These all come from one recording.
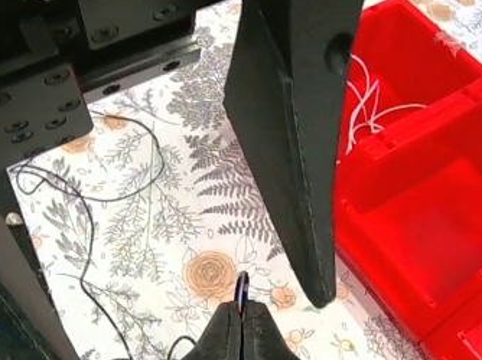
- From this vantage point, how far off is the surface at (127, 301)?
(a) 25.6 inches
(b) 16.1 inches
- b
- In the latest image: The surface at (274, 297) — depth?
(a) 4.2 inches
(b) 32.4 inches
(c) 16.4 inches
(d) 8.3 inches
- c
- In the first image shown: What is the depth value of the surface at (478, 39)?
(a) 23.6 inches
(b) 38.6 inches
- a
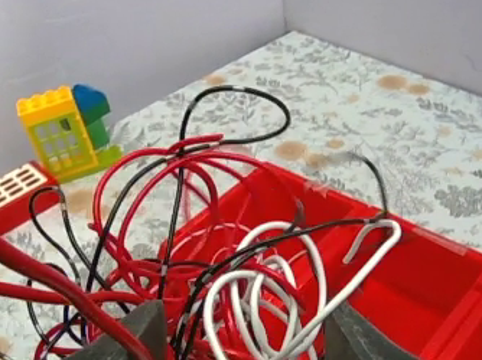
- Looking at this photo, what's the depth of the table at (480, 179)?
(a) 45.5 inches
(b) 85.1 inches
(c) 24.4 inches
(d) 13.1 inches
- c
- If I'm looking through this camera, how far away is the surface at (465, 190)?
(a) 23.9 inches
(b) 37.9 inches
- a
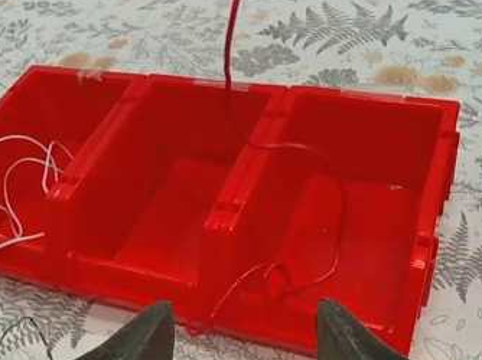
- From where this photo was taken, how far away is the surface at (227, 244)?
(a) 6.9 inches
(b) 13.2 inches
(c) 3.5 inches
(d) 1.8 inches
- b
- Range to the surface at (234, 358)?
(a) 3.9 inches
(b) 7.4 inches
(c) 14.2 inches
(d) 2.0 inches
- c
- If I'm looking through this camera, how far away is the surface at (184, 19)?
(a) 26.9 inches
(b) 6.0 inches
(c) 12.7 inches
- a
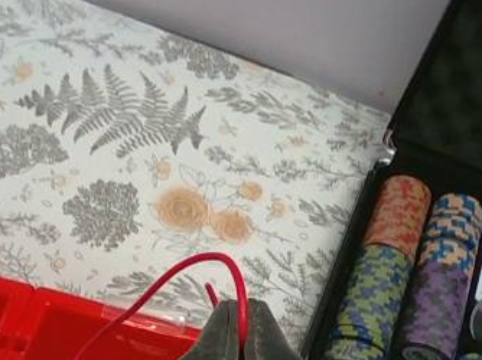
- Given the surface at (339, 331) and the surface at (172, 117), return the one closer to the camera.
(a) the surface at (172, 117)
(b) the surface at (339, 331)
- b
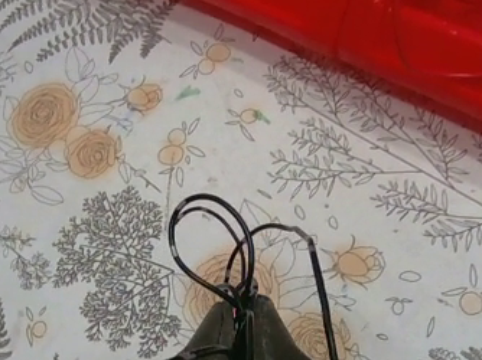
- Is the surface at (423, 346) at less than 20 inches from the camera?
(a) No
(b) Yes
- b
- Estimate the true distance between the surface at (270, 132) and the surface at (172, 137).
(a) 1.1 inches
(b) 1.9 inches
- b
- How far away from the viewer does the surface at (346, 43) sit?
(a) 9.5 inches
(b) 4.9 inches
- a
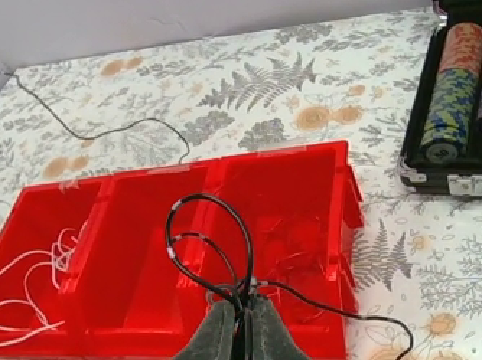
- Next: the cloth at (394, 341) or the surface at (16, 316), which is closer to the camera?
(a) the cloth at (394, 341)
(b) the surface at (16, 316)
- a
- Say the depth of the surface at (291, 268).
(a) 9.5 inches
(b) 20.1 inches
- b
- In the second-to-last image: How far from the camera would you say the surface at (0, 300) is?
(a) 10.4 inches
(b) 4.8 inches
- a
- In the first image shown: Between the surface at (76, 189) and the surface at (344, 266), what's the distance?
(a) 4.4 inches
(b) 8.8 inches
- b
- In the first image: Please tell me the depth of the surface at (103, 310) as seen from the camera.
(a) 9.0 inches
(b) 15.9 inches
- b
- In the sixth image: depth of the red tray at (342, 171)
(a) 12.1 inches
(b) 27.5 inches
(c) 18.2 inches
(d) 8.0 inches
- c
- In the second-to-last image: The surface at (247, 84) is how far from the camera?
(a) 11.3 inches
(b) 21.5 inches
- a
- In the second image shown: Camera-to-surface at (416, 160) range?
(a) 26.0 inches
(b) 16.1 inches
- a
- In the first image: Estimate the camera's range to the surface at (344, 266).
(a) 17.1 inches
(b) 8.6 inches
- a
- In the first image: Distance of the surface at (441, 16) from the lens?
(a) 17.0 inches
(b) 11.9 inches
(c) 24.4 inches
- c
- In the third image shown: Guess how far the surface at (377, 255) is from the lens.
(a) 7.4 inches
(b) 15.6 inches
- b
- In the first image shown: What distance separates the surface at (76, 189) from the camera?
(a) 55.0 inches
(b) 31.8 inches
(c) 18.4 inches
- c
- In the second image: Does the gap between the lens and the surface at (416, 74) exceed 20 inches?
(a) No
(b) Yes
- b
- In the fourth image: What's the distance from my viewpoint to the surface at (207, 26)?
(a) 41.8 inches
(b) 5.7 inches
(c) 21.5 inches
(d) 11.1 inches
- c
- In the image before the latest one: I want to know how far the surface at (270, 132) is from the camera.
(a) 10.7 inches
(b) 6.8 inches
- a
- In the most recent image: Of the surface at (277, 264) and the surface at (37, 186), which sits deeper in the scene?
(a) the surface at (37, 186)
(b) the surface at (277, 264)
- a
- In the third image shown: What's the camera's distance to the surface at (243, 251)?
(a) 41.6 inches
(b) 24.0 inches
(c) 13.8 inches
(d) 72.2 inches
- c
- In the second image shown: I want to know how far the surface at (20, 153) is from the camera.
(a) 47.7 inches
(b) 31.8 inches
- b
